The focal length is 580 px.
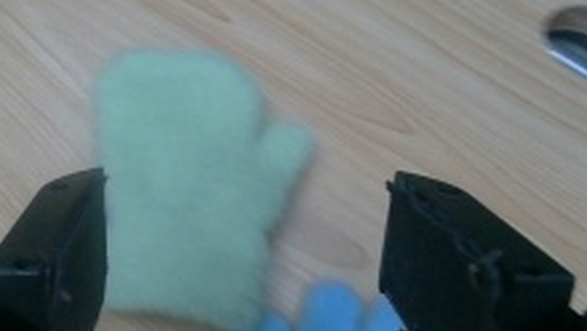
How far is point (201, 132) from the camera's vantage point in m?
0.218

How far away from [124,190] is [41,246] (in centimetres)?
13.9

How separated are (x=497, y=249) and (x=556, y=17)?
26.8 cm

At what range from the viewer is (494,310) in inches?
2.96

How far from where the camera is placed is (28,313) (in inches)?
2.60

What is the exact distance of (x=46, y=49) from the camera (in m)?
0.253

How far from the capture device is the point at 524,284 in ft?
0.242

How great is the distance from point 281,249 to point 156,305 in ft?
0.186

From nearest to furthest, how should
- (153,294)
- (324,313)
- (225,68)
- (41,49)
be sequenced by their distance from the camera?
(153,294)
(324,313)
(225,68)
(41,49)

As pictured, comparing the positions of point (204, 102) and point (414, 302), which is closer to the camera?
point (414, 302)

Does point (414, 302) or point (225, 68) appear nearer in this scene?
point (414, 302)

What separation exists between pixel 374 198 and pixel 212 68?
8.4 cm

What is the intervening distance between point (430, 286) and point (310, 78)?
18.9 centimetres

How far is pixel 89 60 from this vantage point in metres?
0.254

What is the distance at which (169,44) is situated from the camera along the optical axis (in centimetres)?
26.6

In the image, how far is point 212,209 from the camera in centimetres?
20.6

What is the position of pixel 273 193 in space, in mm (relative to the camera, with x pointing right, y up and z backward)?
(-8, -10, -218)

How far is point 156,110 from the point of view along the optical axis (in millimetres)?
220

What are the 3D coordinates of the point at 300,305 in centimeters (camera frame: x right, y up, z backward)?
(0.2, -5.1, -21.3)

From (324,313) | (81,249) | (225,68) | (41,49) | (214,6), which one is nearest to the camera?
(81,249)

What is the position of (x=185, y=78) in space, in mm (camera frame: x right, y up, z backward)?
(-43, 34, -227)

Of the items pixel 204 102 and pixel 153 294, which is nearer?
pixel 153 294

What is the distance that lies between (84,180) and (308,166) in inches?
6.20
